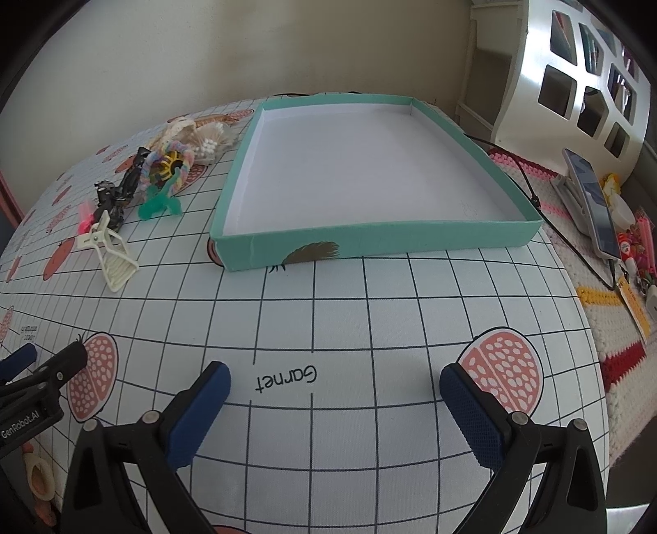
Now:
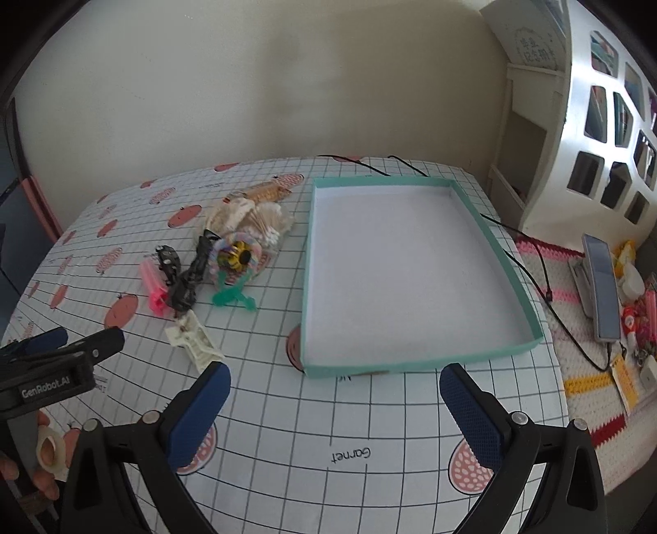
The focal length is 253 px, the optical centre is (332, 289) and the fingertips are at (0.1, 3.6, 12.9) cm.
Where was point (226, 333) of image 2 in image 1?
[146, 243]
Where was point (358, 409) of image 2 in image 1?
[296, 307]
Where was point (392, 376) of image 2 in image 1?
[346, 263]
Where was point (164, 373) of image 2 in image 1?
[82, 301]
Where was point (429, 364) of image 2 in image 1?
[395, 237]
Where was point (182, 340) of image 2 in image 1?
[91, 242]
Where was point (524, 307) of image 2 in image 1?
[510, 193]
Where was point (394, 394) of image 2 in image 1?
[350, 285]
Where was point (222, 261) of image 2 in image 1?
[154, 175]
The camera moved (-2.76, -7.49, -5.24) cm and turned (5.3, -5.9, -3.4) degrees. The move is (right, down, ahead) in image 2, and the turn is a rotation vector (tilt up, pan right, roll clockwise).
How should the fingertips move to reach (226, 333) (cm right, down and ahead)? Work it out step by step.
Same point in image 1: (146, 243)
Lens distortion: too large to triangulate
Estimated depth ≈ 23.7 cm
Right of the camera ≈ -10.7 cm
Down from the camera ≈ 4.4 cm
Offset = (right, down, depth) - fingertips = (-10.7, 4.4, 23.7) - (0.1, 3.6, 12.9) = (-10.8, 0.8, 10.8) cm
Would closing now pinch that exact spot? no
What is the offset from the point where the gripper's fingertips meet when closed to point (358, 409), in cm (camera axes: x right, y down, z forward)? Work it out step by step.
Same point in image 1: (296, 307)
Lens distortion: too large to triangulate
Estimated depth ≈ 18.6 cm
Right of the camera ≈ 2.1 cm
Down from the camera ≈ 9.6 cm
Offset = (right, down, depth) - fingertips = (2.1, 9.6, 18.6) - (0.1, 3.6, 12.9) = (2.0, 6.0, 5.7) cm
Would closing now pinch that exact spot? no
